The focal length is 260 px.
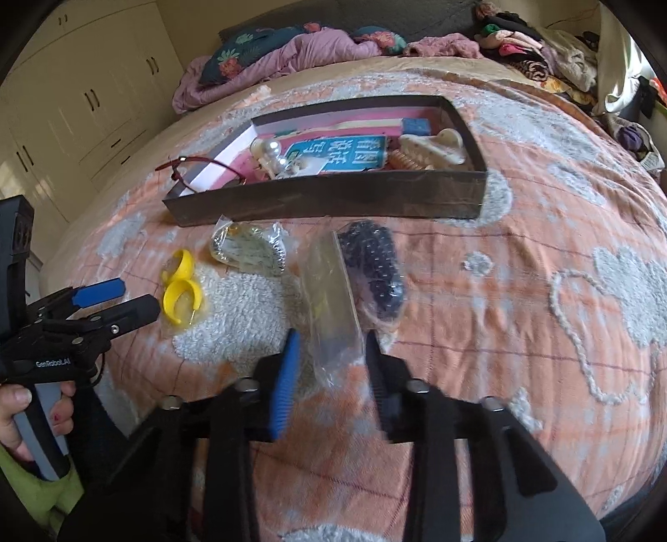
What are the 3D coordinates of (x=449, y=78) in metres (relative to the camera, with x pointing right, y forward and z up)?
(0.302, 0.460, 0.501)

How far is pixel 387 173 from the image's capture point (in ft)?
0.51

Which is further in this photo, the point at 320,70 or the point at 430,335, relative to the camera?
the point at 320,70

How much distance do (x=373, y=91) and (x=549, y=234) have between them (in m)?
0.48

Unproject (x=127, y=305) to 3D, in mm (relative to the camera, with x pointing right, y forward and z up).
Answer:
(-124, 119, -19)

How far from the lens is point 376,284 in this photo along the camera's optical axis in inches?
5.03

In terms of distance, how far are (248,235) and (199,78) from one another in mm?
1683

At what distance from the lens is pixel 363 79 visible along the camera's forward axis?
20.91 inches

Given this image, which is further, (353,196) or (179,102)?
(179,102)

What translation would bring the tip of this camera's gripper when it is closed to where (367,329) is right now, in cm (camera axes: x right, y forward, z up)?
(1.8, 0.5, 0.7)

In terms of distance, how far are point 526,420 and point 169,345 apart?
0.762 ft

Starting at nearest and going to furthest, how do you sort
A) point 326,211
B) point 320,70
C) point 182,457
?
1. point 182,457
2. point 326,211
3. point 320,70

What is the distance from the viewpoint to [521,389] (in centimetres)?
9.1

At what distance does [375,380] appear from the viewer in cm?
8.8

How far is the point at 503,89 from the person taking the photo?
362mm

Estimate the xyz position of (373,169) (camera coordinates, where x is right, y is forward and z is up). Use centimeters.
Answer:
(4.0, 22.6, 9.9)

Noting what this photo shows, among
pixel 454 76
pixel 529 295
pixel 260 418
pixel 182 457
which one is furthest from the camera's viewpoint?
pixel 454 76

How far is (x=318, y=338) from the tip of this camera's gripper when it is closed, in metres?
0.008

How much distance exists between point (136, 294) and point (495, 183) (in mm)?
354

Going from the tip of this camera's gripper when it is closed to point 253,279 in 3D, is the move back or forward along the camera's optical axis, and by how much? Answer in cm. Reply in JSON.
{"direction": "forward", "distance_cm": 5.2}

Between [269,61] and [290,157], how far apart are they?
1364 mm

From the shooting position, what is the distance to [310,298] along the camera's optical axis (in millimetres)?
141

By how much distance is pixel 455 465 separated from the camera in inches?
1.68

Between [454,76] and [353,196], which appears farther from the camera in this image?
[454,76]

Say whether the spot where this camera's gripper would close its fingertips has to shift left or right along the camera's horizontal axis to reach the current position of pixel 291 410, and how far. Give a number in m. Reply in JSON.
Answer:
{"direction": "left", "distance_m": 0.022}

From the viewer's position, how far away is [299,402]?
123 millimetres

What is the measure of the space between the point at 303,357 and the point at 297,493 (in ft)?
0.26
